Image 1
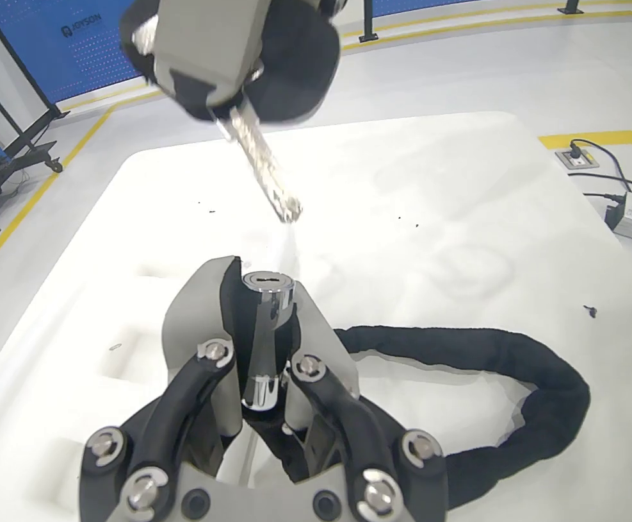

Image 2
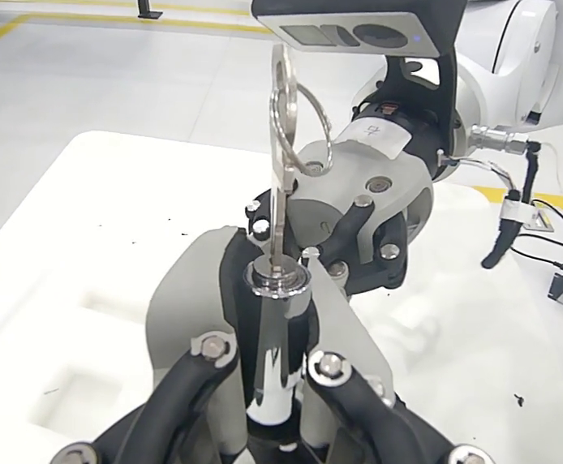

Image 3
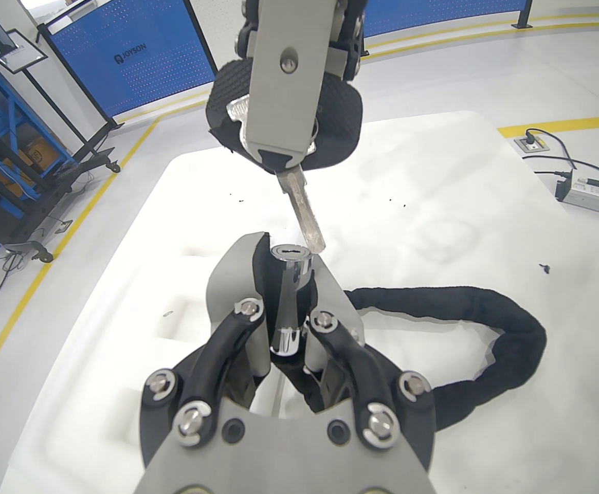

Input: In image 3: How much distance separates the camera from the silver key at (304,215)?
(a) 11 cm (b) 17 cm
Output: a
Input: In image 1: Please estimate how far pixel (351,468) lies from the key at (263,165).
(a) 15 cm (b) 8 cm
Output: b
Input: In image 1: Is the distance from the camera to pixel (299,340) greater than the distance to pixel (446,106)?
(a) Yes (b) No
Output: b
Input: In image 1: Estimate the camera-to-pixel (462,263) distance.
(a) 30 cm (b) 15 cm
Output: a
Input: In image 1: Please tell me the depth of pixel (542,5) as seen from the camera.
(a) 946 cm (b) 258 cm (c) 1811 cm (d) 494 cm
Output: b
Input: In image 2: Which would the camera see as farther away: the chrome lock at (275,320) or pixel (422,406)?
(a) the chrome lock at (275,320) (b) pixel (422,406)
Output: b
